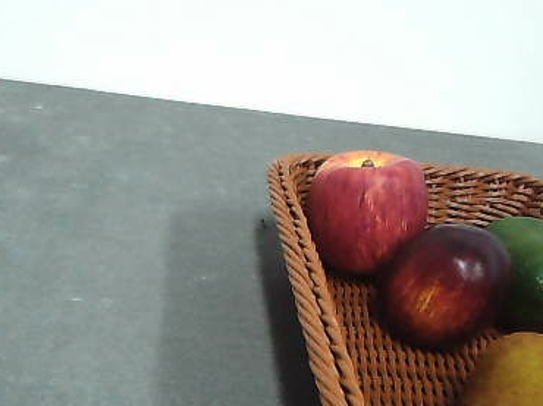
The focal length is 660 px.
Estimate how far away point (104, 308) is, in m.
0.36
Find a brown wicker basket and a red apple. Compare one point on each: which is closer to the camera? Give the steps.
Brown wicker basket: at (388, 392), depth ≈ 31.6 cm
Red apple: at (367, 197), depth ≈ 36.2 cm
Depths: 31.6 < 36.2
Closer: brown wicker basket
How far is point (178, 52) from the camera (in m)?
0.67
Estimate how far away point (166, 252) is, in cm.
42.0
